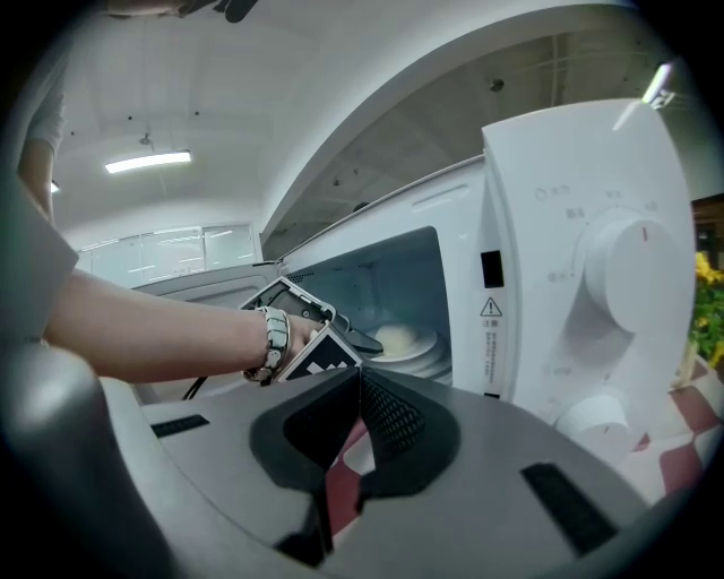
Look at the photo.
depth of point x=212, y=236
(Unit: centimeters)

245.1

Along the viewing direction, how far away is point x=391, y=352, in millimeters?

254

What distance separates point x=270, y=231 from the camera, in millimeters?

2966

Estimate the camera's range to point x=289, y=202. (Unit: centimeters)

212.0

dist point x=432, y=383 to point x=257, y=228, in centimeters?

370.1

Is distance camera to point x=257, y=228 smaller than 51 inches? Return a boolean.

false

